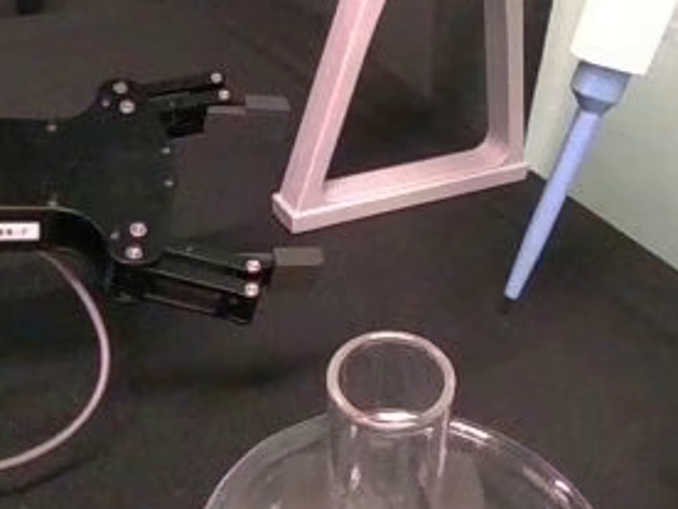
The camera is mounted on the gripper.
camera-to-pixel (487,3) distance: 0.53 metres
estimated depth of pixel (620,131): 0.91 metres
pixel (671,180) or pixel (497,6) farther away: Pixel (671,180)
depth reading for pixel (35,411): 0.40 metres
